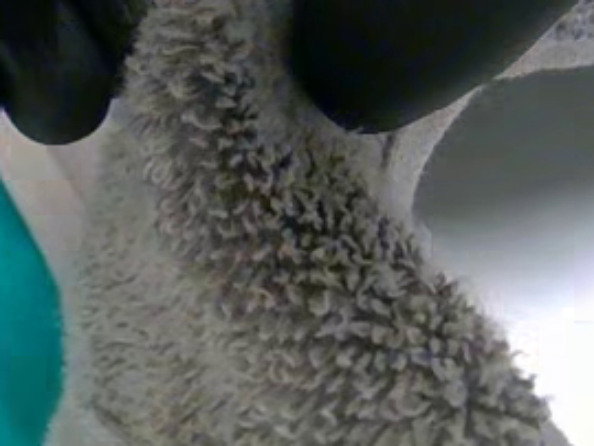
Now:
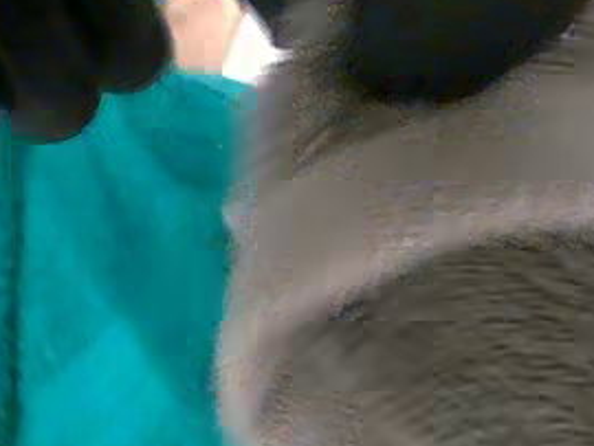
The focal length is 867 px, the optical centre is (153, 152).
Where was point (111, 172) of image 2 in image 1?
out of view
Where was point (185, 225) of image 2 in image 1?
[2, 233]
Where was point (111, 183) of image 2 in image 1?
out of view
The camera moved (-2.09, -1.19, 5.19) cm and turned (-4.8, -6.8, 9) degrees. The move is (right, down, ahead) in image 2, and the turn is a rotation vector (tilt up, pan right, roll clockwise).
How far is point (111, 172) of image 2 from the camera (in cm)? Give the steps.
In image 1: out of view, so can't triangulate
Depth by eye ~ 24.7 cm
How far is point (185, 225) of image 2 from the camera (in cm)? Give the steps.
In image 1: (2, 233)
Lens distortion: small
Corrected for the turn = (2, 233) rotated by (4.8, 6.8, -9) degrees = (115, 174)
Shift in x = 115 - 185 = -70 px
Pixels from centre = 115 - 153 = -38 px
Depth = (focal length * move right - pixels from centre * move ahead) / shift = (867 * (-2.09) - (-38) * 5.19) / (-70) = (-1812.03 - (-197.22)) / (-70) = -1614.81 / (-70) = 23.1 cm
